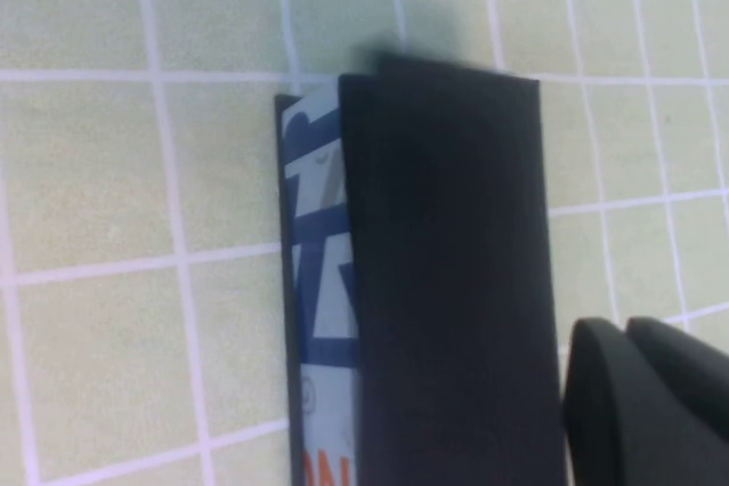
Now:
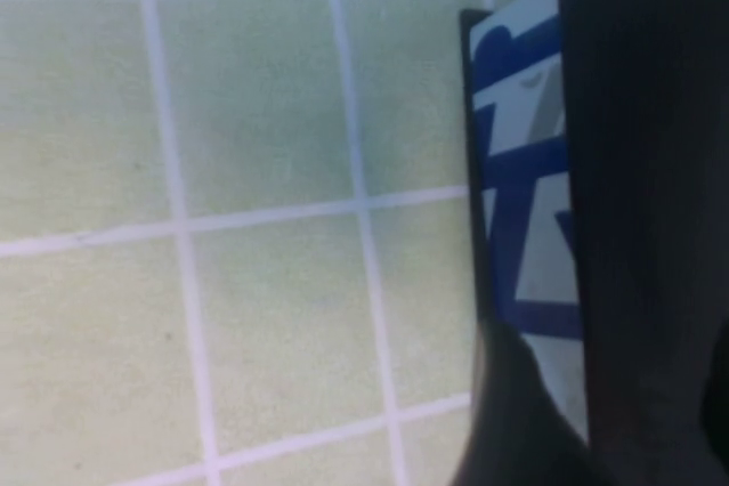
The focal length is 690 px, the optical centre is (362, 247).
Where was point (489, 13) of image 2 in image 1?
[297, 99]
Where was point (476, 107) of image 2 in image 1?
[286, 176]
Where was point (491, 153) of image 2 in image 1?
[297, 215]
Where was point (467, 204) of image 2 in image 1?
[279, 257]
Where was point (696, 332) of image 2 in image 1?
[443, 364]
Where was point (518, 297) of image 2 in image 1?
[315, 335]
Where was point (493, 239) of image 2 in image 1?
[296, 288]
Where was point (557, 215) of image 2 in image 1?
[339, 267]
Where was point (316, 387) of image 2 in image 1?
[134, 420]
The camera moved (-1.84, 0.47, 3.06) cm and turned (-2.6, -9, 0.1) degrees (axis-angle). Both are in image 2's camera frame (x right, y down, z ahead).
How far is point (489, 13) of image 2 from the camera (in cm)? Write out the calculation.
Match in image 1: (297, 99)
Lens distortion: small
Without the rotation = (297, 99) rotated by (2.6, 9, -0.1) degrees = (405, 66)
Shift in x = 405 − 489 = -84 px
Pixels from centre = 405 − 362 = 43 px
Depth = (focal length × move right − pixels from centre × move ahead) ÷ shift = (690 × (-1.84) − 43 × 3.06) ÷ (-84) = (-1269.6 − 131.58) ÷ (-84) = -1401.18 ÷ (-84) = 16.7 cm
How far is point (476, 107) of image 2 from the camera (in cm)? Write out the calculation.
Match in image 1: (286, 176)
Lens distortion: small
Without the rotation = (286, 176) rotated by (2.6, 9, -0.1) degrees = (394, 145)
Shift in x = 394 − 476 = -82 px
Pixels from centre = 394 − 362 = 32 px
Depth = (focal length × move right − pixels from centre × move ahead) ÷ shift = (690 × (-1.84) − 32 × 3.06) ÷ (-82) = (-1269.6 − 97.92) ÷ (-82) = -1367.52 ÷ (-82) = 16.7 cm
